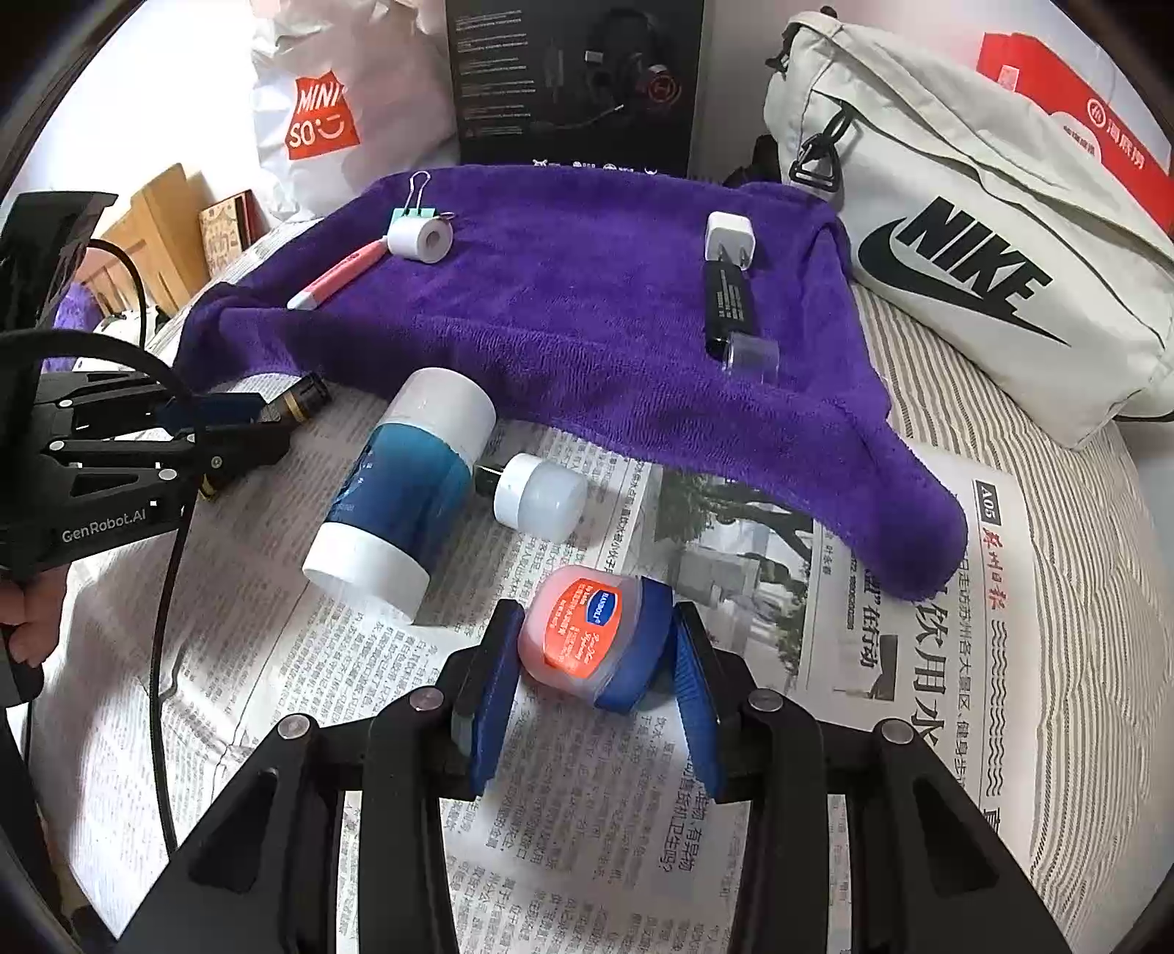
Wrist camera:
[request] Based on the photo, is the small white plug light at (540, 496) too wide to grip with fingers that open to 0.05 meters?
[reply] No.
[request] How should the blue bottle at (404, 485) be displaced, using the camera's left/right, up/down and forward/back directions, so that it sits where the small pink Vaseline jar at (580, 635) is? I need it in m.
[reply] right 0.050, down 0.037 and back 0.012
